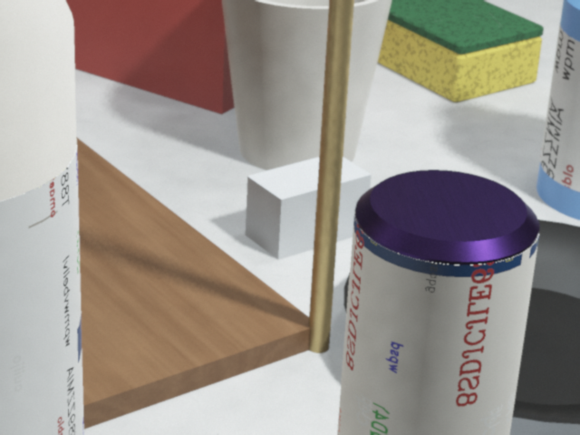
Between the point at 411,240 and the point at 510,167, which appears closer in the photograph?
the point at 411,240

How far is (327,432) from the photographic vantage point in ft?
1.74

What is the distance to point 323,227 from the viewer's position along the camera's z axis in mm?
550

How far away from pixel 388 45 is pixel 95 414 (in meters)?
0.39

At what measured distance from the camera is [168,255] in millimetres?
621

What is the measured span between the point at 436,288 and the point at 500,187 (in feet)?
0.15

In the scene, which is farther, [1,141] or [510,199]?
[510,199]

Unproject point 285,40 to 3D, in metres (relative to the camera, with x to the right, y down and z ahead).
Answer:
(-0.002, -0.085, 0.678)

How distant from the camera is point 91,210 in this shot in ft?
2.15

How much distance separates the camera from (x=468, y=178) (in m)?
0.42

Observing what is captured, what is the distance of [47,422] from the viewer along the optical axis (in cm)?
40.1

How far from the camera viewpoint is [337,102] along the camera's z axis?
52.5cm

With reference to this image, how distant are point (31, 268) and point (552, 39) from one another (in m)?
0.61

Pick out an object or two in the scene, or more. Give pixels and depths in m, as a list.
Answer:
- block (294, 206): 0.636 m

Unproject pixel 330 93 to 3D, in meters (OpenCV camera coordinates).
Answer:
(0.015, -0.046, 0.524)

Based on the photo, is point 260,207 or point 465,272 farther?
point 260,207

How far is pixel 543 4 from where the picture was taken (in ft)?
3.22

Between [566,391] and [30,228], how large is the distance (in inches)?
10.37
